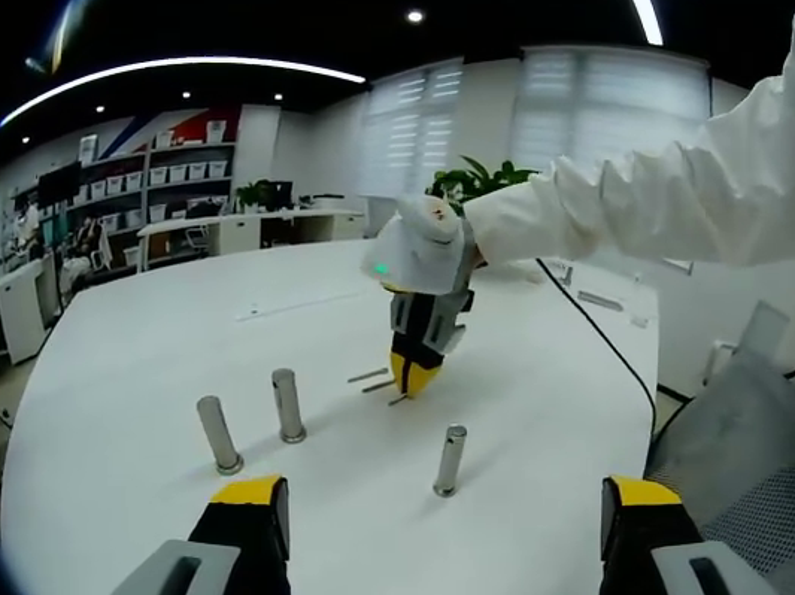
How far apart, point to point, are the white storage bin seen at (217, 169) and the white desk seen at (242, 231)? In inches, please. 111.8 inches
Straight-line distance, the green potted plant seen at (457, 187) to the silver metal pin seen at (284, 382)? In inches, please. 34.8 inches
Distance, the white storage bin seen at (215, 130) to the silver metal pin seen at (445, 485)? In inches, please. 233.3 inches
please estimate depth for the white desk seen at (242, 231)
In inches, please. 93.8 inches
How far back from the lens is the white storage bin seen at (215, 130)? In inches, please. 127.5 inches
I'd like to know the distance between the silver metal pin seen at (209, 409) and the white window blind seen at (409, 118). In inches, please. 160.0 inches
